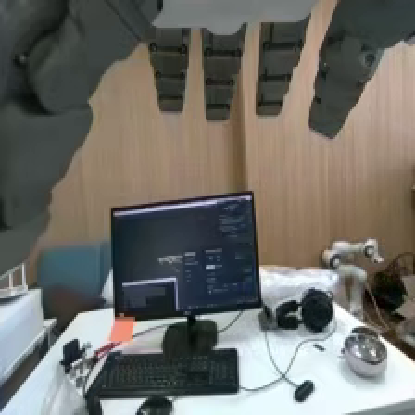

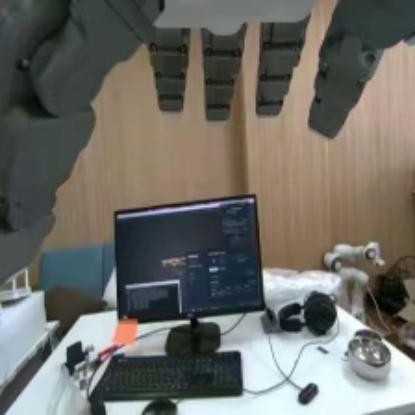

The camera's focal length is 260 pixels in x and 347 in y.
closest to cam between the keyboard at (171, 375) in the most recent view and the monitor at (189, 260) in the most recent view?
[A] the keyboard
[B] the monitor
A
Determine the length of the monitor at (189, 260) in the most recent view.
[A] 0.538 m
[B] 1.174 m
A
